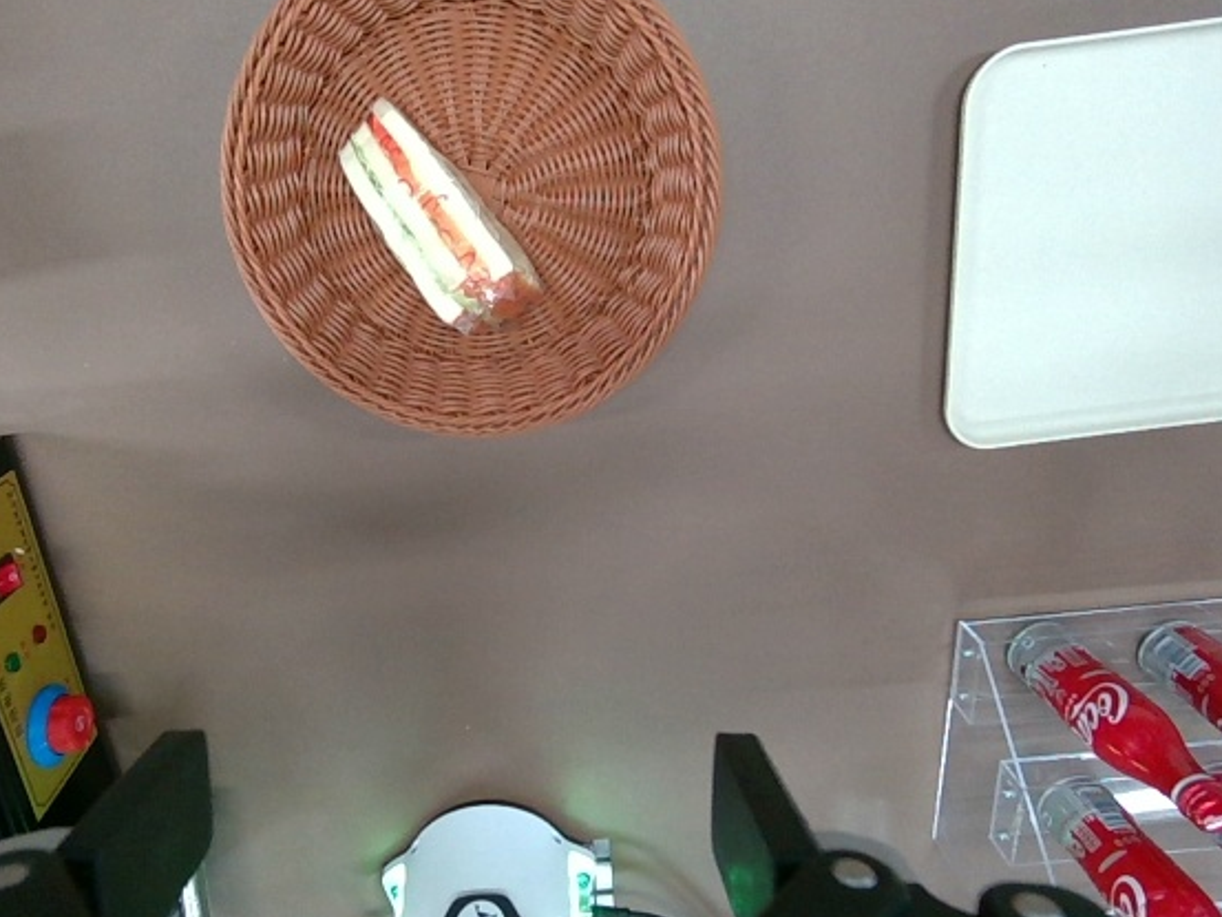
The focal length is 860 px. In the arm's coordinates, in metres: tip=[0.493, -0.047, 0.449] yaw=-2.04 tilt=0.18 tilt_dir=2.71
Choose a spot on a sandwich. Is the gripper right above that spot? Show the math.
Sandwich: at (440, 213)
Going straight down, the gripper lands at: (504, 328)
Gap right in the image ~ -0.031 m
Gap up in the image ~ 0.079 m
Image right, in the arm's axes = (cos(yaw), sin(yaw)) = (cos(-2.04), sin(-2.04)) = (-0.452, -0.892)
Image up, in the arm's axes = (-sin(yaw), cos(yaw)) = (0.892, -0.452)
Move = gap right * image right + gap up * image up = -0.031 * (-0.452, -0.892) + 0.079 * (0.892, -0.452) = (0.084, -0.008) m
Goal = tip + move = (0.493, -0.047) + (0.084, -0.008) = (0.577, -0.055) m
Distance to move = sqrt(0.084**2 + (-0.008)**2) = 0.084 m
Lined up (within 0.02 m)? 0.084 >= 0.02, so no
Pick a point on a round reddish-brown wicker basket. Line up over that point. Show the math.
Round reddish-brown wicker basket: at (328, 328)
Going straight down, the gripper lands at: (504, 328)
Gap right in the image ~ -0.113 m
Gap up in the image ~ 0.006 m
Image right, in the arm's axes = (cos(yaw), sin(yaw)) = (cos(-2.04), sin(-2.04)) = (-0.452, -0.892)
Image up, in the arm's axes = (-sin(yaw), cos(yaw)) = (0.892, -0.452)
Move = gap right * image right + gap up * image up = -0.113 * (-0.452, -0.892) + 0.006 * (0.892, -0.452) = (0.056, 0.098) m
Goal = tip + move = (0.493, -0.047) + (0.056, 0.098) = (0.549, 0.051) m
Distance to move = sqrt(0.056**2 + 0.098**2) = 0.113 m
Lined up to begin with (within 0.02 m)? 0.113 >= 0.02, so no
